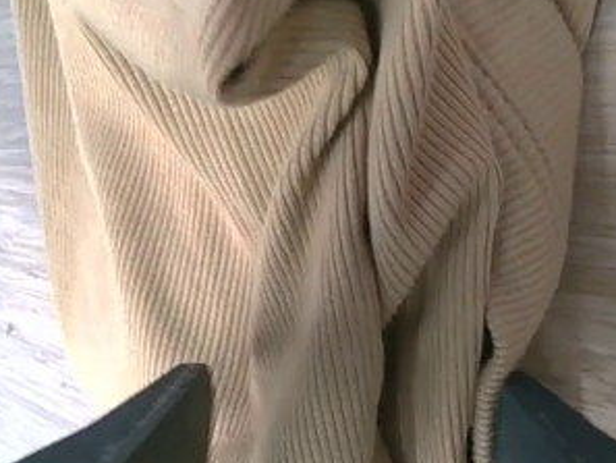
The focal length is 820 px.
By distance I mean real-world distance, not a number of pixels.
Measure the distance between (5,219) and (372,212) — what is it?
0.258 meters

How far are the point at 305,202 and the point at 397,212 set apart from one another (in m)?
0.017

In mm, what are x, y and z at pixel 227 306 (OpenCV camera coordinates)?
(-16, 15, 159)

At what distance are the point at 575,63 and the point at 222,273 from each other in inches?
2.95

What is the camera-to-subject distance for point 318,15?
0.129 meters

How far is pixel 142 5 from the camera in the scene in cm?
13.8

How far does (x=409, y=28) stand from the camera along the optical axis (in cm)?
12.0

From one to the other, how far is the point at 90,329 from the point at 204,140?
8.0 centimetres

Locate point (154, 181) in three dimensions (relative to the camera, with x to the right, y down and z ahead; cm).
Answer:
(-3.0, -1.0, 16.4)

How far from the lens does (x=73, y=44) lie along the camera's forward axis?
6.48 inches

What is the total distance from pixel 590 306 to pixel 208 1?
0.284 ft

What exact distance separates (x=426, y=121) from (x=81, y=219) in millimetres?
106

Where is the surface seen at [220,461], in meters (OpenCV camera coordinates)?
(-0.017, 0.046, 0.161)

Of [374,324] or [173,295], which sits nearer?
[374,324]

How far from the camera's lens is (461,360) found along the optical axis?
0.432ft

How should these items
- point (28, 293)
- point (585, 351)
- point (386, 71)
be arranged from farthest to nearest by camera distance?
point (28, 293)
point (585, 351)
point (386, 71)

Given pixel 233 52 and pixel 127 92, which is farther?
pixel 127 92

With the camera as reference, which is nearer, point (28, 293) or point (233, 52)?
point (233, 52)

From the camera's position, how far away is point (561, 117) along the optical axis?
13.4 cm

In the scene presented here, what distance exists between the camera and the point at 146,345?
0.564ft

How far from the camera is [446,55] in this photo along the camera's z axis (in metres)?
0.123

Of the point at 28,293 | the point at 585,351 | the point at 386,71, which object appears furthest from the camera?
the point at 28,293

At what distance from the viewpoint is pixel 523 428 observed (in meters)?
0.113
